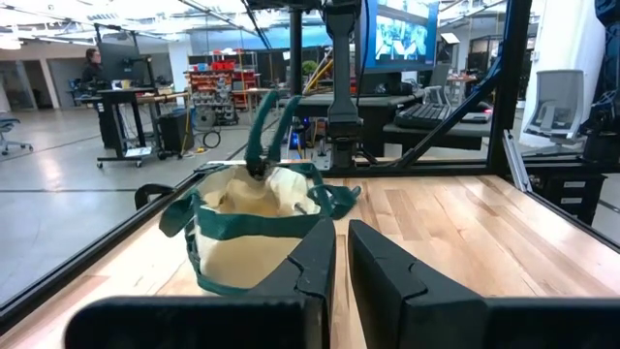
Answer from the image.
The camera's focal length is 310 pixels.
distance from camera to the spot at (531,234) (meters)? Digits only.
0.428
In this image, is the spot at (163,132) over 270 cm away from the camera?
yes
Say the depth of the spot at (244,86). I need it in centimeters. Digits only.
429.0
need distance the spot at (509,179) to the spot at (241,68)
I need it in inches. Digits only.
162.8
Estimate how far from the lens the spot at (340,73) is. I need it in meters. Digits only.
0.613
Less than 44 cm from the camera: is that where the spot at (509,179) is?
no
